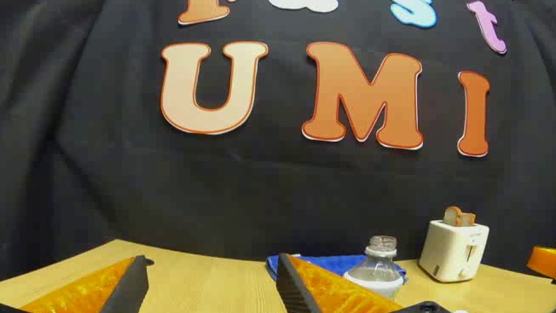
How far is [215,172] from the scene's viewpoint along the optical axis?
0.691 meters

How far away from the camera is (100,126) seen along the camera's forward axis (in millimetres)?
683

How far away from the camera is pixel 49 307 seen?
2.39 inches

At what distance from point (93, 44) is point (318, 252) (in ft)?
3.338

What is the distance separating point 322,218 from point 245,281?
275 millimetres

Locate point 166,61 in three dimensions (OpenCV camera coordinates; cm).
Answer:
(-31.9, -32.3, 71.5)

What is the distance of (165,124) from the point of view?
0.701 metres

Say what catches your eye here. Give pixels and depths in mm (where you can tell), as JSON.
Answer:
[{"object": "bottle", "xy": [379, 266], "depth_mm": 230}, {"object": "toaster", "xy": [453, 250]}]

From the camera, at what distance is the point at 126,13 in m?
0.710

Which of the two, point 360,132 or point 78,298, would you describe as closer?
point 78,298

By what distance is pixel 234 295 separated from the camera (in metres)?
0.454

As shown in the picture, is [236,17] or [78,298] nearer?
[78,298]

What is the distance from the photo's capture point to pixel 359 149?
0.699 meters

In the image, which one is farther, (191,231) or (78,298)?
(191,231)

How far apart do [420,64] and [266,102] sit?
499 millimetres

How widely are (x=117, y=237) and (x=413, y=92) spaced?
3.263 ft

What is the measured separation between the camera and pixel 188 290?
44.9 cm

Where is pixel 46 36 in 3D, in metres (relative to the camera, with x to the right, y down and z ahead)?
(-0.679, -0.426, 0.528)
